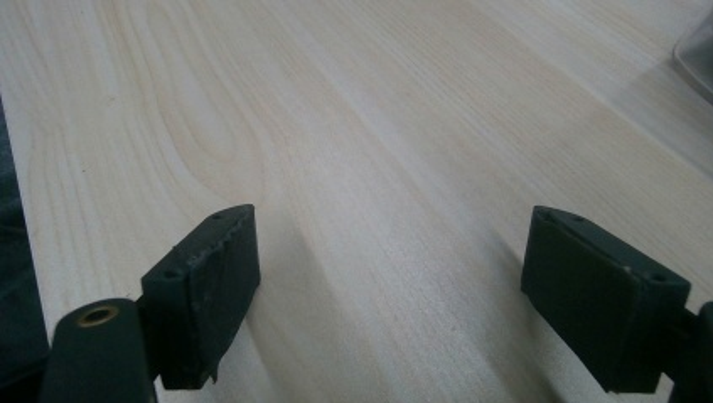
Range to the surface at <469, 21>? 6.3 inches
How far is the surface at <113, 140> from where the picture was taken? 5.0 inches
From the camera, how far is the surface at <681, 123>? 5.1 inches
